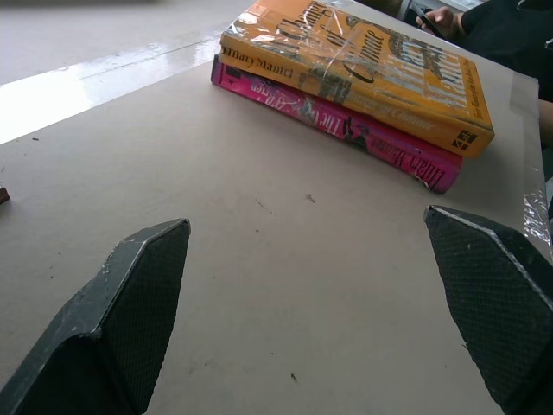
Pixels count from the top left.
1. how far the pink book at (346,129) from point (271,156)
72 millimeters
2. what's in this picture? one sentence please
two thick books, an orange one on top of a pink one, are stacked on a pale table with a gripper's dark jaws in the foreground.
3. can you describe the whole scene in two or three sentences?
a gripper with two dark, textured jaws is held over a pale tabletop that has a few small specks on it. near the far edge, an orange book with a shiny clear cover lies on top of a pink one. part of a person in dark clothing shows in the top right corner, with a hand holding something dark.
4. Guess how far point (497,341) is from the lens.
69 millimeters
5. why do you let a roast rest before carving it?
resting lets the juices settle back into the meat so fewer of them run out when you slice it.
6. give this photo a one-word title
books
